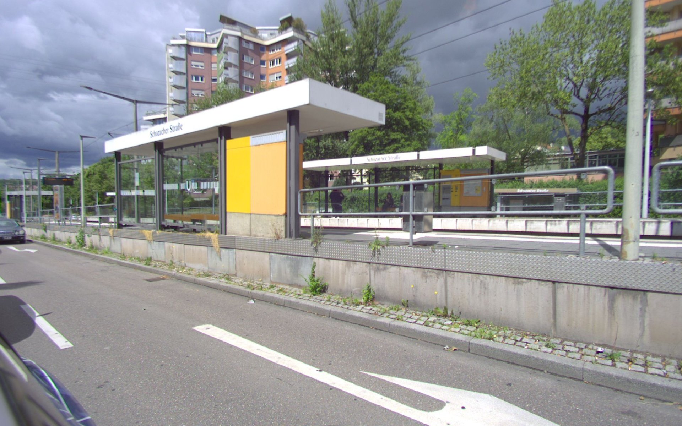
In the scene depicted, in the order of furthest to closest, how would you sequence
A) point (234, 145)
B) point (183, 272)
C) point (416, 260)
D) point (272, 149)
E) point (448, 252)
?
point (183, 272) > point (234, 145) > point (272, 149) > point (416, 260) > point (448, 252)

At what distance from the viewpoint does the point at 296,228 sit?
21.3 ft

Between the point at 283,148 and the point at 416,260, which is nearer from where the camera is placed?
the point at 416,260

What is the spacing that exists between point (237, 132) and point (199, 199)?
6934 cm

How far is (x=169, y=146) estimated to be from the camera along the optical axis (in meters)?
11.2

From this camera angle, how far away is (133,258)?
11.3 m

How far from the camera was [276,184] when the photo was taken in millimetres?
6708

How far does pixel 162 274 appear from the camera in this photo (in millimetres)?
8755

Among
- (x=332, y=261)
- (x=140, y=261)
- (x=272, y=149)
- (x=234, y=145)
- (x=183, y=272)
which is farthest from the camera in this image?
(x=140, y=261)

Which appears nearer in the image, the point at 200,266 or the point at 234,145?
the point at 234,145

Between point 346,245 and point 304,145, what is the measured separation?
2.45 m

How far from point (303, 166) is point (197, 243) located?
12.1ft

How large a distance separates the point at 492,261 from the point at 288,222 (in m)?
3.68

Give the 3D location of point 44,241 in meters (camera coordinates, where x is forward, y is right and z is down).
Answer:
(19.70, -16.18, 1.58)

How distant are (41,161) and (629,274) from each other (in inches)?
1182

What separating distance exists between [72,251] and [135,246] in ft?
17.7

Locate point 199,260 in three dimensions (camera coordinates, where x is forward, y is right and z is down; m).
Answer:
(8.65, -3.32, 1.15)

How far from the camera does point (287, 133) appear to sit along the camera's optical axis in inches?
256

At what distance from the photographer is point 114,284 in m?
7.66

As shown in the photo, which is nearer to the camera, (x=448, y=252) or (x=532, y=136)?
(x=448, y=252)

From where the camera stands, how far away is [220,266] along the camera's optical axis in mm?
7989

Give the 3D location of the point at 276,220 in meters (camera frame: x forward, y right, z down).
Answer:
(6.73, -1.12, 0.16)

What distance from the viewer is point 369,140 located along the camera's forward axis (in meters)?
34.9
